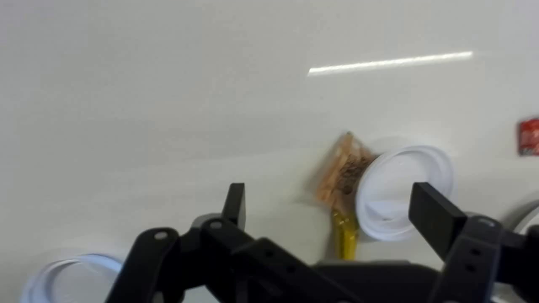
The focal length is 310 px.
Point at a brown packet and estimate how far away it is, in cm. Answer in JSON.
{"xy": [337, 186], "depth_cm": 25.8}
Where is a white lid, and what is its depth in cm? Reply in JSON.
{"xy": [418, 163], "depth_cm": 27.5}
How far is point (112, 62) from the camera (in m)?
0.219
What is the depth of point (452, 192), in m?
0.293
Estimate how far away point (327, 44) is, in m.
0.235
